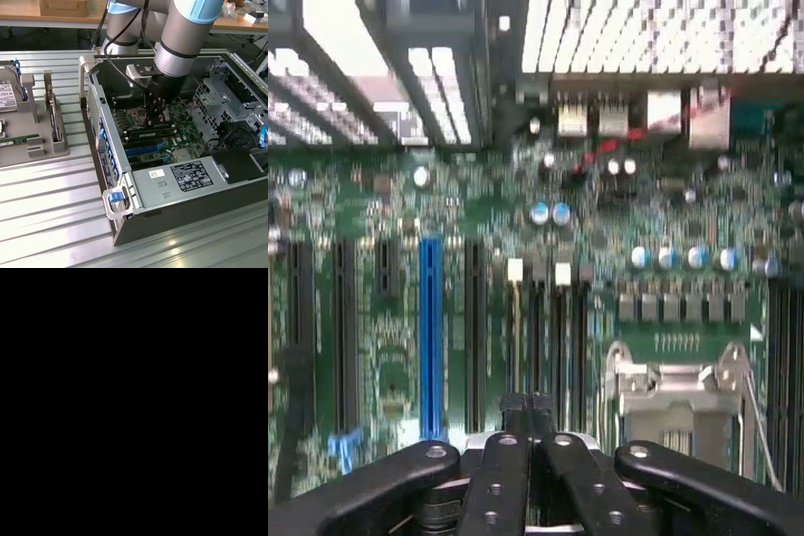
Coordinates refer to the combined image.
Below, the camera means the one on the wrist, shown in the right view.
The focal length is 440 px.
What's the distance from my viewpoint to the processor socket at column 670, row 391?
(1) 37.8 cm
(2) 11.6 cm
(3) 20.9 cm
3
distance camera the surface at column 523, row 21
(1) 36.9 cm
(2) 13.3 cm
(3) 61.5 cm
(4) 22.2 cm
2
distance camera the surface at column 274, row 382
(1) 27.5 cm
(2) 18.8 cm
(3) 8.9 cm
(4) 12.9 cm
2
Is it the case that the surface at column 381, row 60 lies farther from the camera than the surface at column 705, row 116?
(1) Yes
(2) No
2
